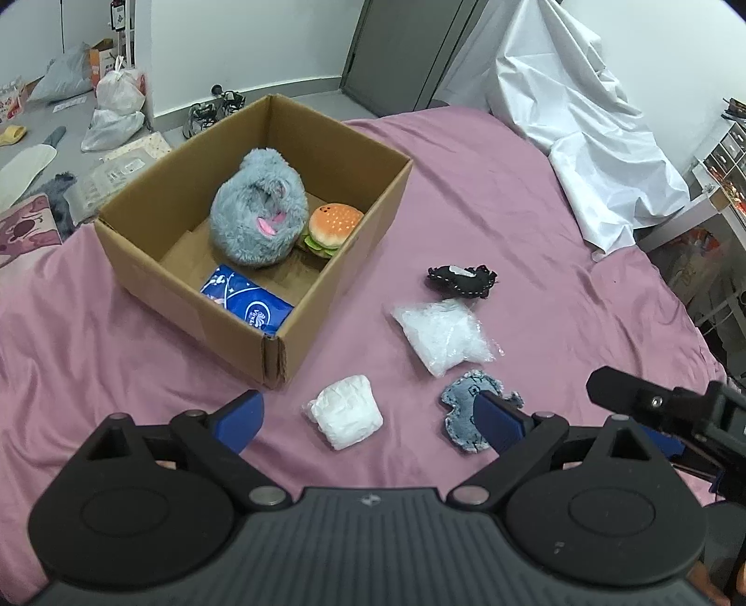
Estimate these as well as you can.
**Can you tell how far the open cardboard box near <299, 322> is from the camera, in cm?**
Approx. 17.9 cm.

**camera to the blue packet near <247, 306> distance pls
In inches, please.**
Approx. 9.2 in.

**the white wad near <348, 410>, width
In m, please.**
Approx. 0.043 m.

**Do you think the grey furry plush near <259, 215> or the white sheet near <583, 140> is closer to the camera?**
The grey furry plush.

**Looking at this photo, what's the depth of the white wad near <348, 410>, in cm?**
Approx. 22.2 cm.

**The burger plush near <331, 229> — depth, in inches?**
Approx. 10.8 in.

